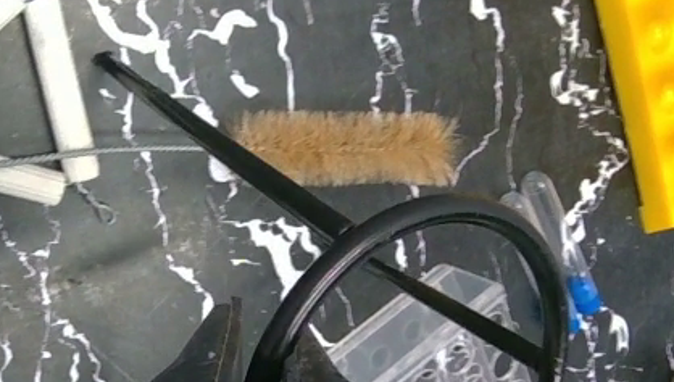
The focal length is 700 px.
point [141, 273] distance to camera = 23.2 cm.
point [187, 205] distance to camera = 23.7 cm.
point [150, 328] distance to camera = 23.7 cm.
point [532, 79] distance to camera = 31.7 cm.
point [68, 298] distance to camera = 21.9 cm.
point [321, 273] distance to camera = 11.8 cm.
